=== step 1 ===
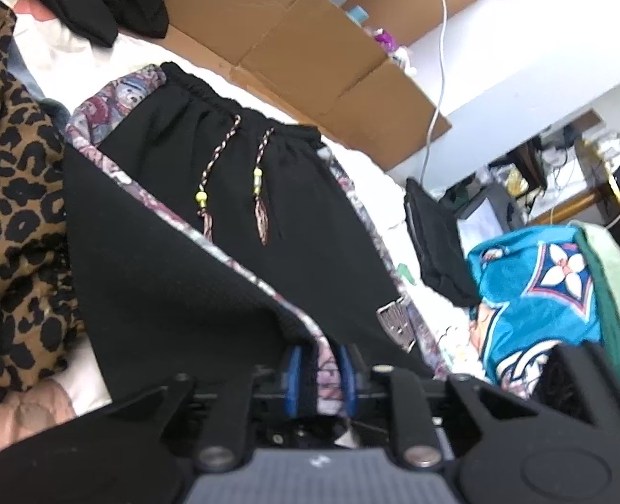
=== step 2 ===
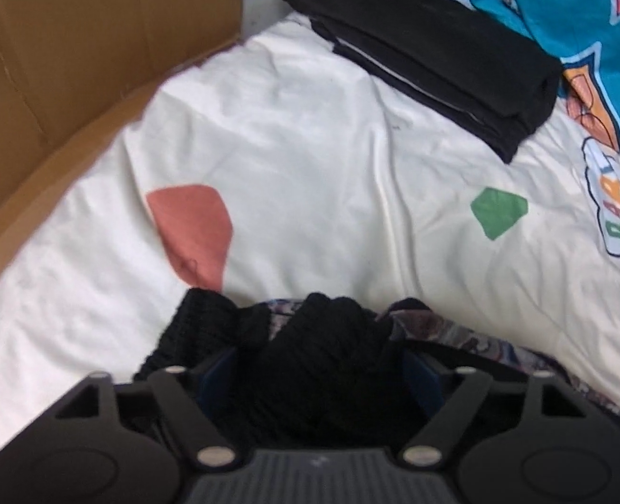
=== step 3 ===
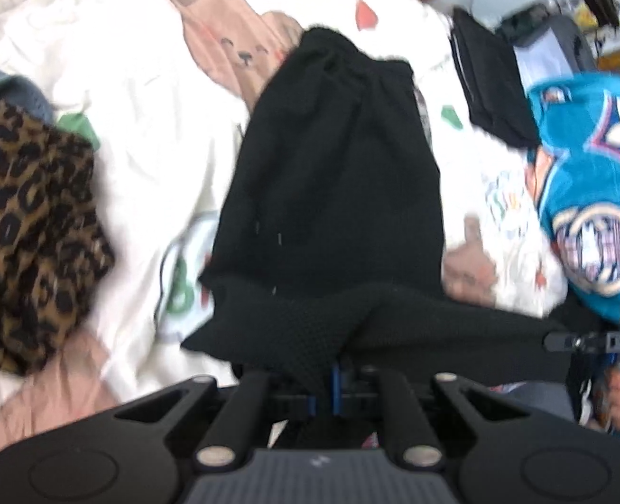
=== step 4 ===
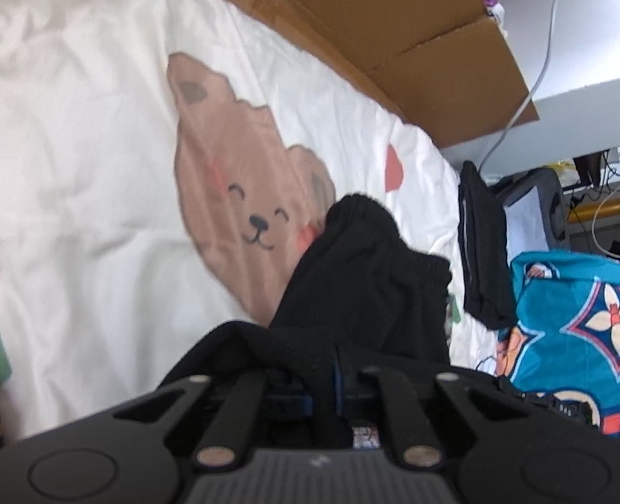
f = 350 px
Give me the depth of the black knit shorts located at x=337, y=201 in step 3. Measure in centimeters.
33.9 cm
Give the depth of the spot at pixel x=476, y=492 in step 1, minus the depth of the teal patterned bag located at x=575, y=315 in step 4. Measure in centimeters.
-52.2 cm
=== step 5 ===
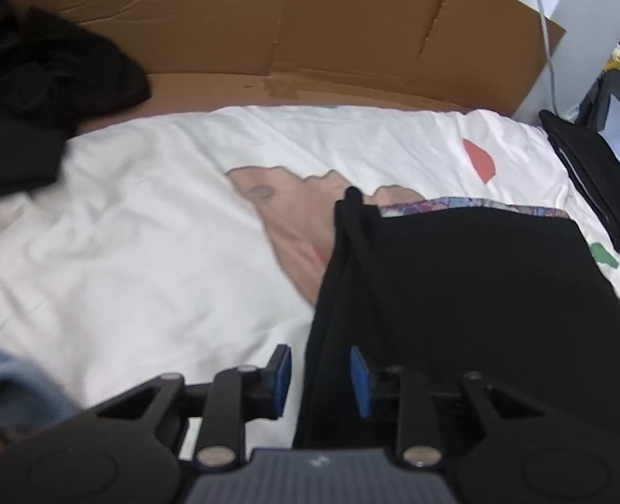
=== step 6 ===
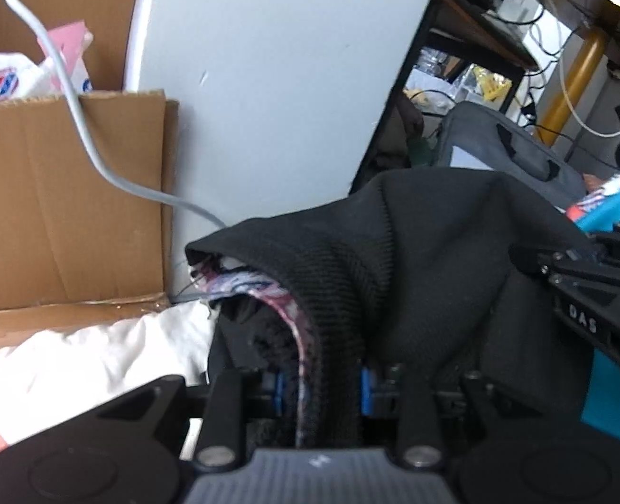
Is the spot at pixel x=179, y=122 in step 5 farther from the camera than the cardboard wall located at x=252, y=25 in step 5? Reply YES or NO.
NO
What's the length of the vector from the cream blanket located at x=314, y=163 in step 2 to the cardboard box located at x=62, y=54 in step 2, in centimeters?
22.2 cm
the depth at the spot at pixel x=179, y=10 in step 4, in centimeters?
22.1 cm
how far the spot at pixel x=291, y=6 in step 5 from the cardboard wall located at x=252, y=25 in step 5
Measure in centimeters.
5.6 cm
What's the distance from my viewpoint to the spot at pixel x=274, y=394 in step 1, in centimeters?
9.3 cm
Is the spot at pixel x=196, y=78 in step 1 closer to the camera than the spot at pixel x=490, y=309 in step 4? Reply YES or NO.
YES
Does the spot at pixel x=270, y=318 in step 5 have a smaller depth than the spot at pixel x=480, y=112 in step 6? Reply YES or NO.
YES
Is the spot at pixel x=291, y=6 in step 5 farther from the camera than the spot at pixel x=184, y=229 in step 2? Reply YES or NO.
YES
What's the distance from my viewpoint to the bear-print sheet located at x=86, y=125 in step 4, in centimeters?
16.2 cm
